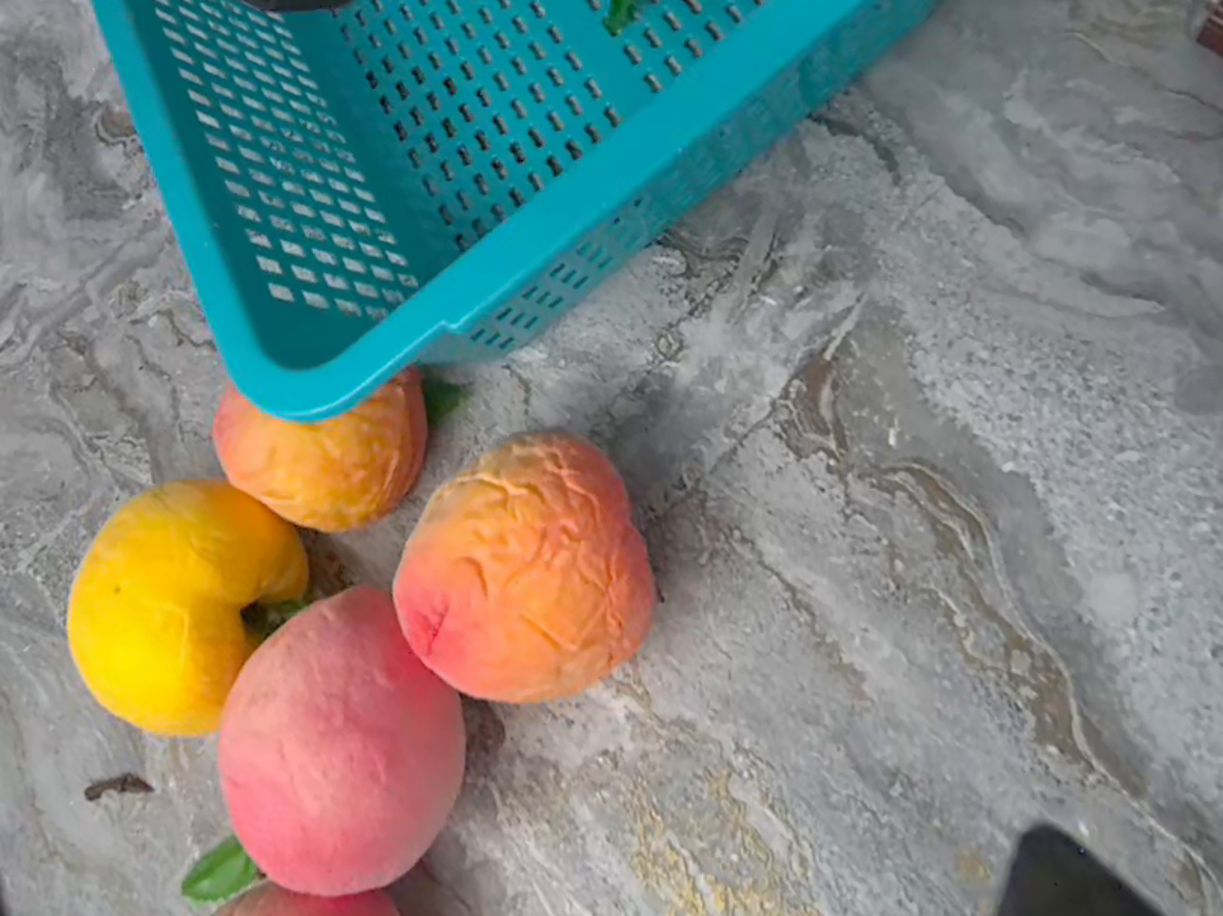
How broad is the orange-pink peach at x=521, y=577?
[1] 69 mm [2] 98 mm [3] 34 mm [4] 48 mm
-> [1] 69 mm
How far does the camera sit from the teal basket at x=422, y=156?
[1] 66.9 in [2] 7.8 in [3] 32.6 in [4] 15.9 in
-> [4] 15.9 in
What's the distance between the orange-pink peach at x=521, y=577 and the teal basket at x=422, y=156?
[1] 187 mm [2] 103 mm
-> [1] 187 mm
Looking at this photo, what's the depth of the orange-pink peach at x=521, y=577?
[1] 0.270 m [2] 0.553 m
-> [1] 0.270 m
